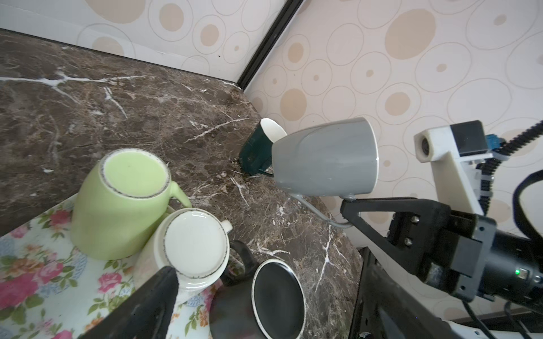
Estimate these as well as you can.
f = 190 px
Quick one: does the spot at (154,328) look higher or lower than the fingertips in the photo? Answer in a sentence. The spot at (154,328) is lower in the photo.
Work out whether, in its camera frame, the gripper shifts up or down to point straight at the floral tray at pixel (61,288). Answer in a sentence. For the jaws to point directly at the floral tray, the camera frame direction is down.
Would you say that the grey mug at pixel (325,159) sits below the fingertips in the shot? No.
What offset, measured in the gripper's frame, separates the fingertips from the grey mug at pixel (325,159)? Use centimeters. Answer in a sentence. Using the gripper's own axes, the move from the fingertips to the grey mug at pixel (325,159) is 5.8 cm to the right, 1.2 cm up and 11.0 cm forward.
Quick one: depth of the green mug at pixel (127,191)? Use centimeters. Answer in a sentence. In camera coordinates, the green mug at pixel (127,191) has a depth of 16.6 cm.
